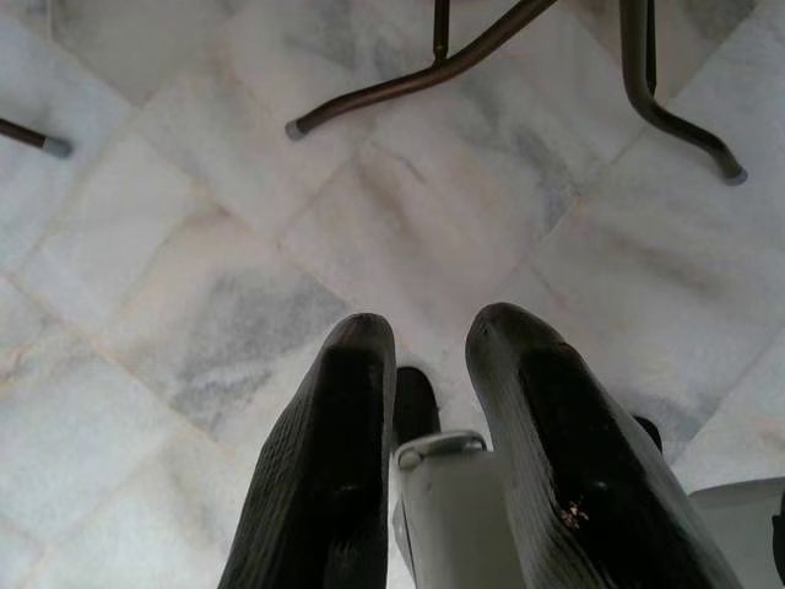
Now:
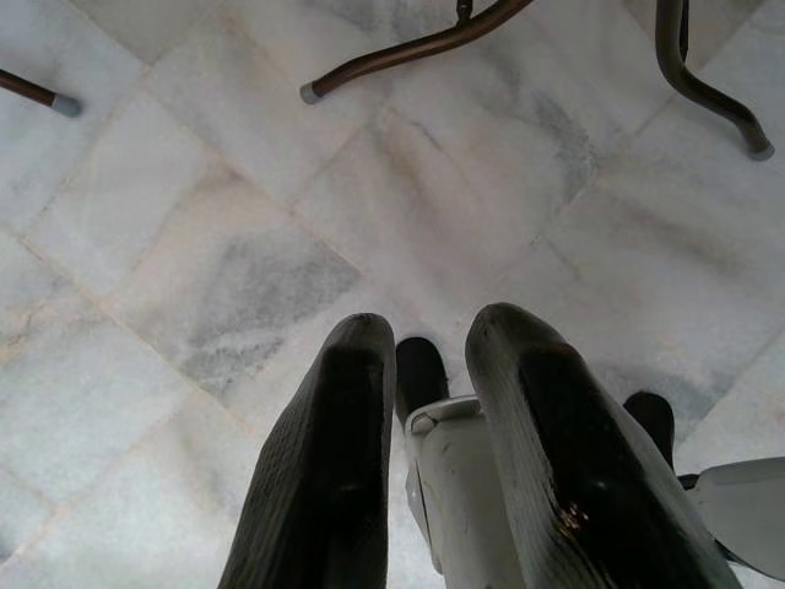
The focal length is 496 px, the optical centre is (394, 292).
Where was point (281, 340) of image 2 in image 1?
[269, 372]
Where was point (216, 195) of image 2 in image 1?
[204, 231]
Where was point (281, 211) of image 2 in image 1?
[268, 245]
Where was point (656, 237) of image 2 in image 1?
[637, 262]
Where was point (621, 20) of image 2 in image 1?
[594, 53]
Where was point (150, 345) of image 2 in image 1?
[139, 381]
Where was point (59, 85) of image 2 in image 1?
[50, 127]
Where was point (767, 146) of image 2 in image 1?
[739, 172]
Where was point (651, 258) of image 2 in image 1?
[633, 282]
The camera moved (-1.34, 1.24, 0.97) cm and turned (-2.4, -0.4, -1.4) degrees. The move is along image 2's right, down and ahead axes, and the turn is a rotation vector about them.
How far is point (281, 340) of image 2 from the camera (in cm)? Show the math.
In image 1: (269, 372)
Lens distortion: small
With the camera's turn undone = (269, 372) rotated by (2.4, 0.4, 1.4) degrees = (272, 348)
Parallax in x = 272 - 281 = -9 px, too small to triangulate
Depth ≈ 65.6 cm
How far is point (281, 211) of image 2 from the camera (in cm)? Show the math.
In image 1: (268, 245)
Lens distortion: small
With the camera's turn undone = (268, 245) rotated by (2.4, 0.4, 1.4) degrees = (273, 221)
Parallax in y = 221 - 211 = 10 px
Pixels from centre = 221 - 292 = -71 px
Depth = (focal length · move down - pixels from centre · move ahead) / parallax = (496 · 1.24 - (-71) · 0.97) / 10 = (615.04 - (-68.87)) / 10 = 683.91 / 10 = 68.4 cm
